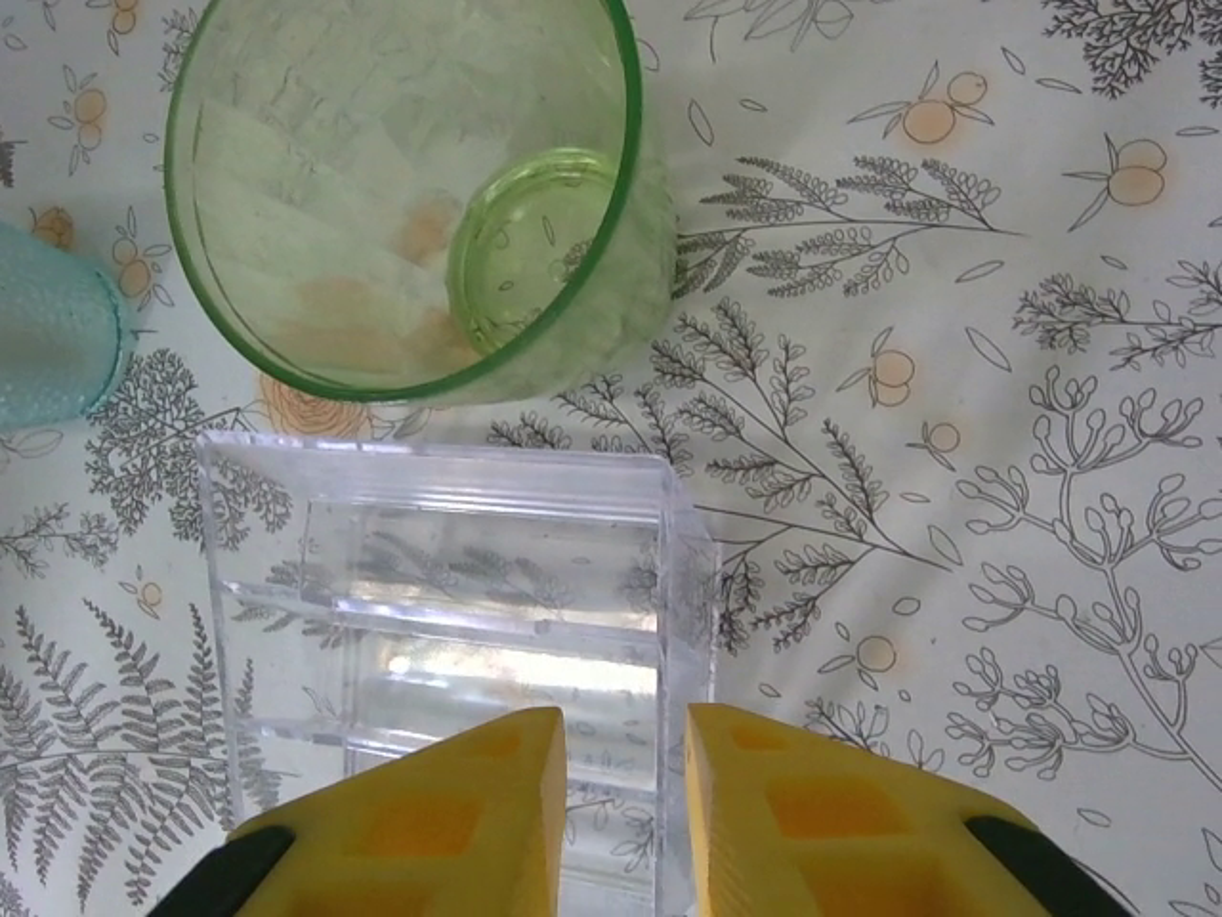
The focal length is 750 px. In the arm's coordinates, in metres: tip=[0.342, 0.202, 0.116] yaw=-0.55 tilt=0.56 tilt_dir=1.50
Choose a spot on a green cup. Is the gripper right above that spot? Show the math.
Green cup: pixel (422, 211)
Where the gripper would land: (729, 615)
Gap right in the picture ≈ -0.079 m
Gap up in the picture ≈ 0.110 m
Picture right, in the arm's axes = (cos(yaw), sin(yaw)) = (cos(-0.55), sin(-0.55)) = (0.853, -0.523)
Picture up, in the arm's axes = (-sin(yaw), cos(yaw)) = (0.523, 0.853)
Move = gap right × picture right + gap up × picture up = -0.079 × (0.853, -0.523) + 0.110 × (0.523, 0.853) = (-0.010, 0.135) m
Target = tip + move = (0.342, 0.202) + (-0.010, 0.135) = (0.332, 0.337) m
Length of the move = √((-0.010)² + 0.135²) = 0.135 m
Lined up (within 0.02 m)? 0.135 ≥ 0.02, so no
